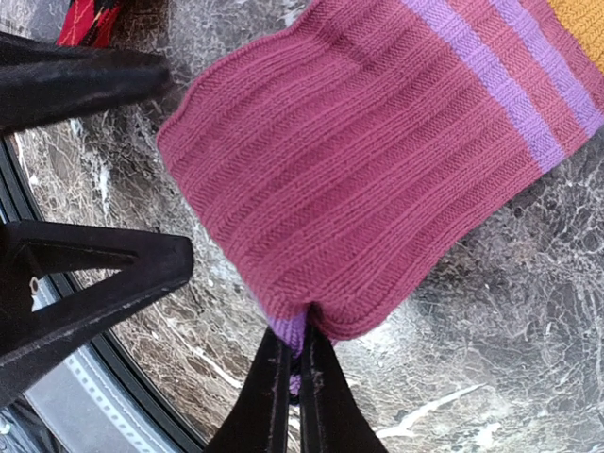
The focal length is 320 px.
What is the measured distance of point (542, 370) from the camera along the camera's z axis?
0.317ft

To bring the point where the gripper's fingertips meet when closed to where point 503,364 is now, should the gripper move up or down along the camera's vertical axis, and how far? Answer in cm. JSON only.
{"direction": "down", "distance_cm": 2.5}

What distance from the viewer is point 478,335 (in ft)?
0.341

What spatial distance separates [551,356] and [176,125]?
0.159 meters

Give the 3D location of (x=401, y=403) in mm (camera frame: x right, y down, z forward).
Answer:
(49, 78, 124)

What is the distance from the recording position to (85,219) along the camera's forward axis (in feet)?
0.544

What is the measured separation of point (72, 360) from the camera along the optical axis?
0.757 ft

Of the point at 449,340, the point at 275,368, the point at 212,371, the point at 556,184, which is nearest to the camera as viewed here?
the point at 275,368

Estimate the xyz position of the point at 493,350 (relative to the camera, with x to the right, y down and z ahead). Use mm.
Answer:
(78, 48, 103)

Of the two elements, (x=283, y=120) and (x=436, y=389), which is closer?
(x=283, y=120)

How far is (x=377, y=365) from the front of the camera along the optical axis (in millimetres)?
123

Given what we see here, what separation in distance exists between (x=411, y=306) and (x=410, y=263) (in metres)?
0.041

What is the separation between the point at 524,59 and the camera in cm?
6.6

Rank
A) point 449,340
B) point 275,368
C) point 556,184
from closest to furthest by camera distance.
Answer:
point 275,368 < point 556,184 < point 449,340

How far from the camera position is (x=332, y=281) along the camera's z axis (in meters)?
0.070

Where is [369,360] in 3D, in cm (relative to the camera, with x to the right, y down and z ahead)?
(3.2, 5.5, 12.3)

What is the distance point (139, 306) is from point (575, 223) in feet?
0.443

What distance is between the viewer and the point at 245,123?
7.9cm

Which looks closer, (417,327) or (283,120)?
(283,120)

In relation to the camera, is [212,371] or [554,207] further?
[212,371]

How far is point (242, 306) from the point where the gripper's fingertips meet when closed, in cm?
6.2

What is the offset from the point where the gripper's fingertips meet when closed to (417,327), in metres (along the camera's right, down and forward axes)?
(0.046, 0.008, 0.032)

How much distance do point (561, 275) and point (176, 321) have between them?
175 mm

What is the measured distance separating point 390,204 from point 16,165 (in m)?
0.273

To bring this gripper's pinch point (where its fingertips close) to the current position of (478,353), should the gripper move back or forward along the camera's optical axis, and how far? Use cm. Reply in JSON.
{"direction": "forward", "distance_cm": 2.5}

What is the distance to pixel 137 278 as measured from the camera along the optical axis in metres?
0.074

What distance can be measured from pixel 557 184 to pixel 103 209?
204 mm
